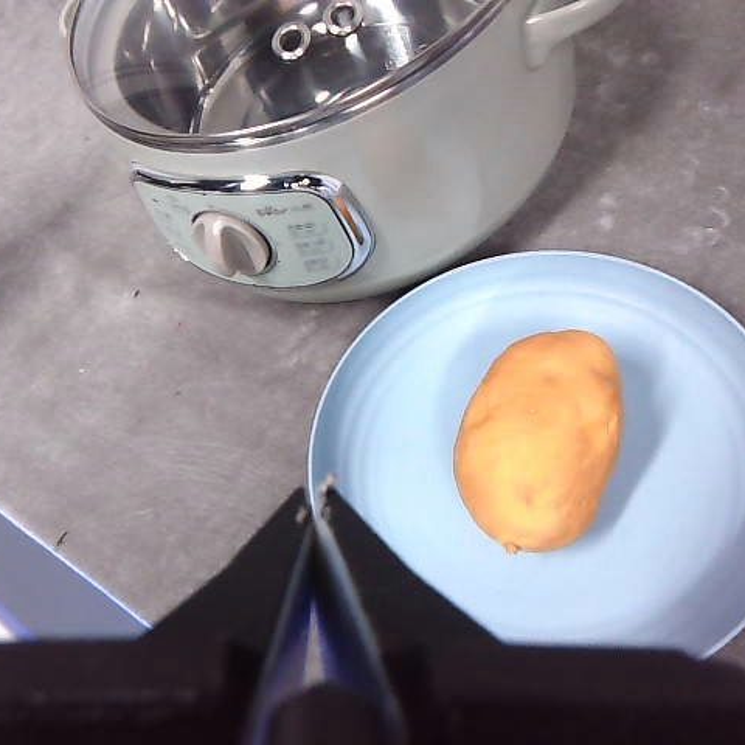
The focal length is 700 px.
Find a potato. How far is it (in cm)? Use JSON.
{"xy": [539, 435], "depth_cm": 26.5}
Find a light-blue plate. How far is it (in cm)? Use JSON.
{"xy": [683, 554], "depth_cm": 28.2}
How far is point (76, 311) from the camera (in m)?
0.467
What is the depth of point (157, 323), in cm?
43.9
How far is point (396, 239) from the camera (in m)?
0.330
